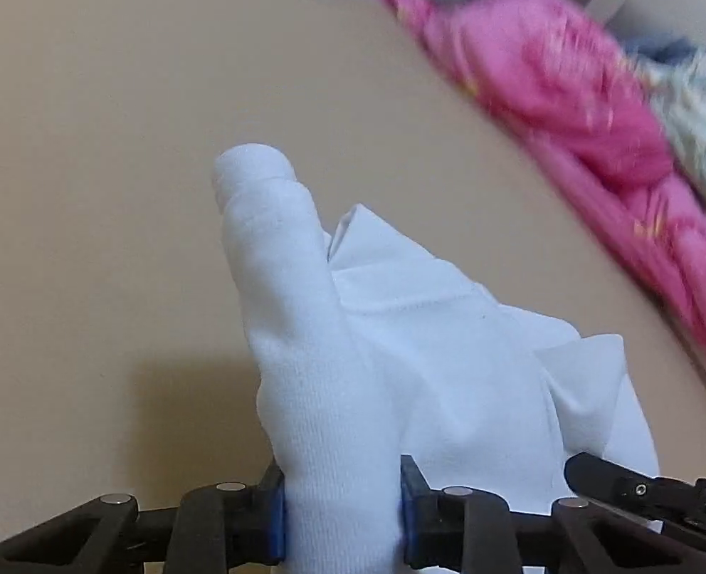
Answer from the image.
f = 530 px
The camera depth at the spot at (38, 66) is 40.0 centimeters.
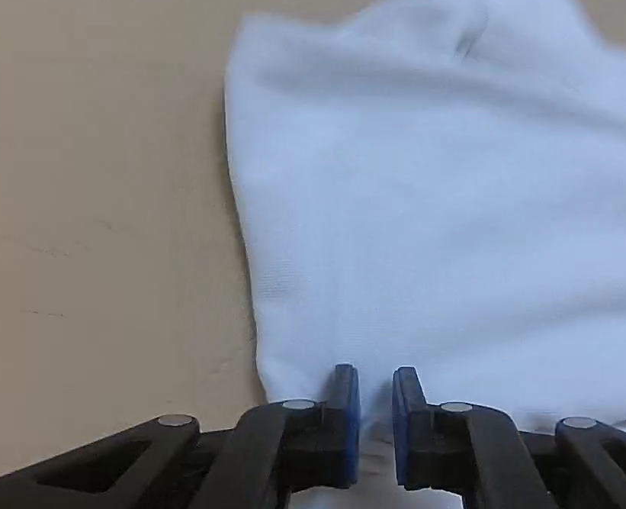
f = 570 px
The camera depth at the spot at (401, 297) is 17.7 centimeters.
